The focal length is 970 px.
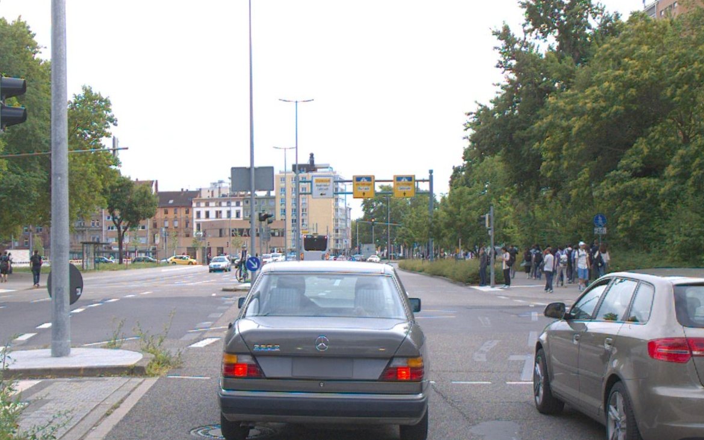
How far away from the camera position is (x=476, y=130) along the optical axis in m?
66.2

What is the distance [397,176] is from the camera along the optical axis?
78073 millimetres

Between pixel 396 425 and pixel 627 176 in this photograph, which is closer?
pixel 396 425

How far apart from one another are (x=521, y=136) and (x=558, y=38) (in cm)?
835

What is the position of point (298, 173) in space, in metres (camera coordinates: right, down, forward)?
(-4.01, -3.34, 72.45)

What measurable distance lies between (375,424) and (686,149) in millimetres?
38922

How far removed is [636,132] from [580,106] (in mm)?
3883

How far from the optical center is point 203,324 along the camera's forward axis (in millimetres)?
20720

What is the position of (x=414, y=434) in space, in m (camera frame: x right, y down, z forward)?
(0.49, 1.59, 7.54)

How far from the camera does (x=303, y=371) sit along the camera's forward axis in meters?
6.81

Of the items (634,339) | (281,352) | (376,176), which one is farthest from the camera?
(376,176)

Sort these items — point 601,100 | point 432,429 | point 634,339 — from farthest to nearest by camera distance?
point 601,100, point 432,429, point 634,339

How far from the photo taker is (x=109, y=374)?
11746mm

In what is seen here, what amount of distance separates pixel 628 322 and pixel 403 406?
1.99m

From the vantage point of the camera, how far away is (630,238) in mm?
46665

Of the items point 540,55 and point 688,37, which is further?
point 540,55

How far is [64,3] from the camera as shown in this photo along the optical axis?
43.1 ft

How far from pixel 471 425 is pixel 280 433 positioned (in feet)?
6.36

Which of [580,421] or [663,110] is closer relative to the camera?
[580,421]

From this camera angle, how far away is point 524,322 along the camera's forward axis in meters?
21.3

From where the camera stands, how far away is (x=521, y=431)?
28.4 feet

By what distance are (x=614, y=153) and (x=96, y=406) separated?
4509cm

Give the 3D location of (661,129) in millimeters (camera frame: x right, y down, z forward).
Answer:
(14215, -3953, 45289)
